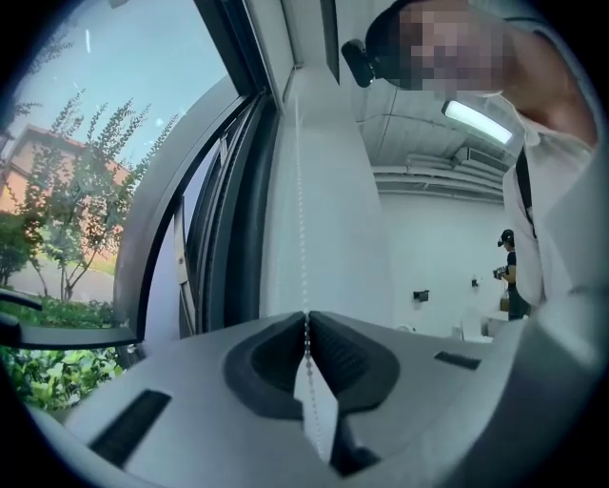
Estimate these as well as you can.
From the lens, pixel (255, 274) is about 23.0 cm away.
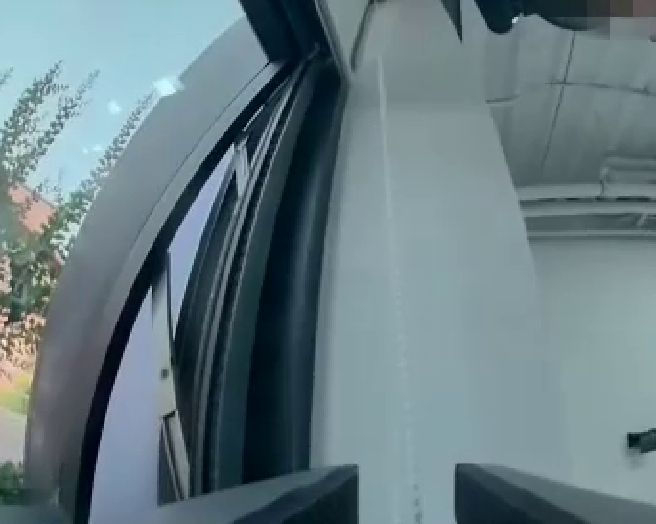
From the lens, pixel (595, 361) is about 120.5 cm away.
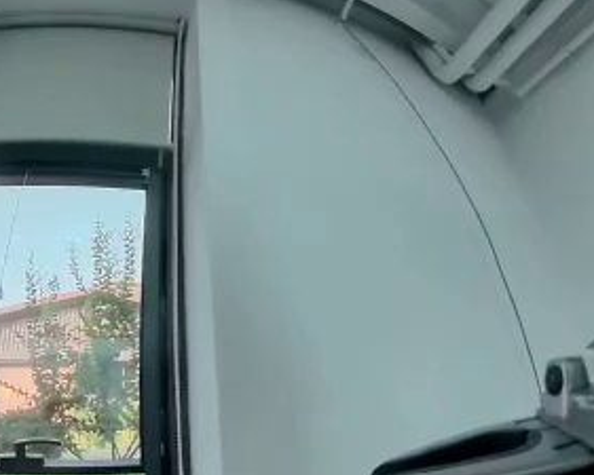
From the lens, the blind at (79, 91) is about 77.9 cm away.
